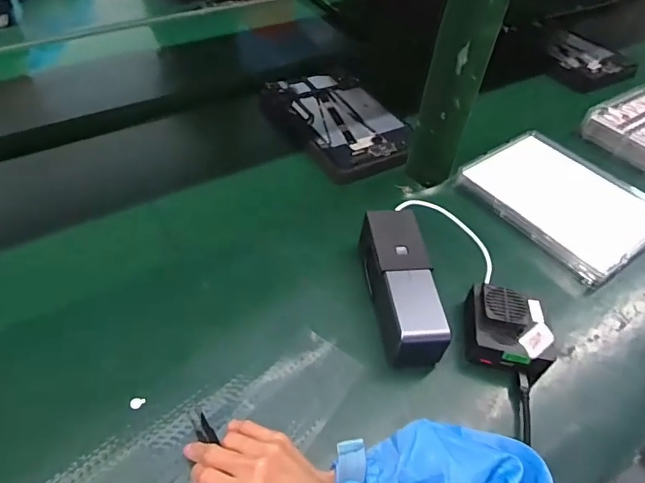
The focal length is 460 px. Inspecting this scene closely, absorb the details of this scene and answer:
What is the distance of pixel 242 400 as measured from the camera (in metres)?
0.416

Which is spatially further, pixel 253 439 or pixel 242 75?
pixel 242 75

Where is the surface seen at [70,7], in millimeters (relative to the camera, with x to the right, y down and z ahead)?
(-640, -598, 1147)

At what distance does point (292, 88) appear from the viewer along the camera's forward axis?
0.743 metres

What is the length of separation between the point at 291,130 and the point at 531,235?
1.192ft

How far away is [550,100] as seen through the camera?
2.565 ft

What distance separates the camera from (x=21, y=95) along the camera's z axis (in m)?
1.094

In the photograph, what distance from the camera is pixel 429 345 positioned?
1.388 ft

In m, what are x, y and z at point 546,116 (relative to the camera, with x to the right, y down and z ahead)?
(0.353, -0.199, 0.756)

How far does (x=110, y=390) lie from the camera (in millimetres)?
412

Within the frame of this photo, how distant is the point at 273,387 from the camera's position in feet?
1.406

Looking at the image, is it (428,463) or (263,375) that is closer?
(428,463)

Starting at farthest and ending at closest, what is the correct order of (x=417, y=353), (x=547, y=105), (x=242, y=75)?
(x=242, y=75) → (x=547, y=105) → (x=417, y=353)

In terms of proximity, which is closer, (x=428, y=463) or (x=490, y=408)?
(x=428, y=463)

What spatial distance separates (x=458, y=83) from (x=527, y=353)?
28.8 centimetres

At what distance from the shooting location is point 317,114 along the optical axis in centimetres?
70.6

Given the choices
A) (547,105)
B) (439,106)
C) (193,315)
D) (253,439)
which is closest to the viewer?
(253,439)

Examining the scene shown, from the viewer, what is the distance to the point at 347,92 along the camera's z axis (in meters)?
0.747

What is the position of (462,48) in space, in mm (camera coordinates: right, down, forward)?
(144, -200, 488)

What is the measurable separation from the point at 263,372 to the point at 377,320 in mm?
125

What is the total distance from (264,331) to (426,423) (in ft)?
0.619

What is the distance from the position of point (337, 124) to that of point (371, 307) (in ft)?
1.055

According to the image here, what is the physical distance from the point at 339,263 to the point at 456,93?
0.753 ft
